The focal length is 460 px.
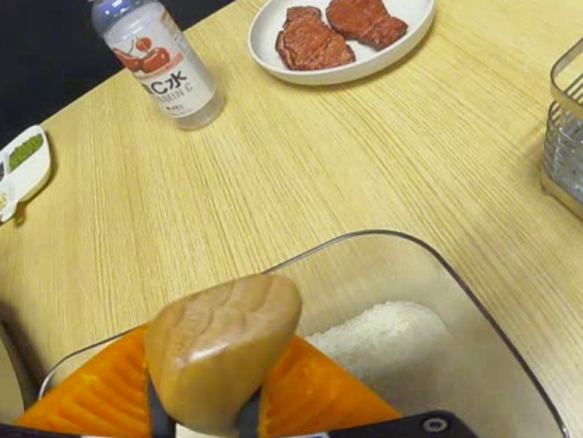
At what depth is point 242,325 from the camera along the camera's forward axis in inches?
4.00

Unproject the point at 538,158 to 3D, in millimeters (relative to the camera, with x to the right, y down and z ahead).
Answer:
(175, -35, 277)

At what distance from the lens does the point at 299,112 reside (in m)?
0.391

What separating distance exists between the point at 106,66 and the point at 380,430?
66.5 cm

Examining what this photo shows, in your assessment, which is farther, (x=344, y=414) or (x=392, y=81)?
(x=392, y=81)

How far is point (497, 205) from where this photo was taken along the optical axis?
0.908 ft

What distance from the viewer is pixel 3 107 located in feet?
1.885

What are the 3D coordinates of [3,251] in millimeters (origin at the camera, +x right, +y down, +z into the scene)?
(-332, 61, 451)

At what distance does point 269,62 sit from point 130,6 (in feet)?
0.528

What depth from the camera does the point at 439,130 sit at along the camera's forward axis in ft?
1.062

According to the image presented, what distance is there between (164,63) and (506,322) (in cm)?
34.5

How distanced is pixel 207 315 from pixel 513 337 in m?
0.206

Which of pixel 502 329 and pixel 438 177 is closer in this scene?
pixel 502 329

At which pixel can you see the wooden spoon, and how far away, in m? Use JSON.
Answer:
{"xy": [218, 347], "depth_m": 0.096}

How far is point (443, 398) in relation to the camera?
22.3cm

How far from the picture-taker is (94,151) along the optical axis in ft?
1.596

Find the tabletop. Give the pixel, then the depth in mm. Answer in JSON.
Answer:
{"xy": [421, 168], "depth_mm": 315}

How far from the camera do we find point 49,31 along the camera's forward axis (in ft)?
1.656

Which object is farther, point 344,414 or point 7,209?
point 7,209
